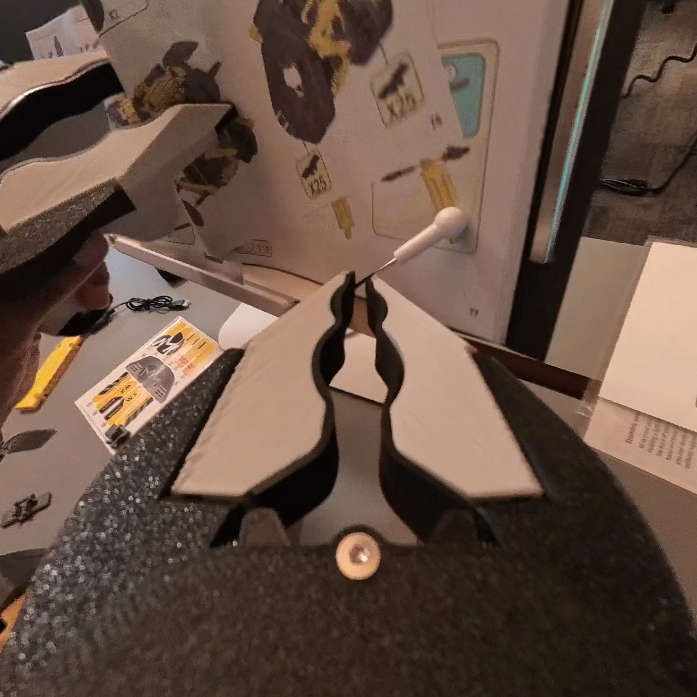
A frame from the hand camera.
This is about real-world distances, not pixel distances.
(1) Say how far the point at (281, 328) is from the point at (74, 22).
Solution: 24.4 cm
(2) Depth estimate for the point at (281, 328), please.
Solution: 10.5 cm
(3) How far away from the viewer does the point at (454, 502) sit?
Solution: 6.7 cm
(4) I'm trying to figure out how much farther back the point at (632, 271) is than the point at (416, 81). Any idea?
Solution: 20.3 cm
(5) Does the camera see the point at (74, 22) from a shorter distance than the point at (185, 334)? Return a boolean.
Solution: true
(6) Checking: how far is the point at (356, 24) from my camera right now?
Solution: 11.4 cm
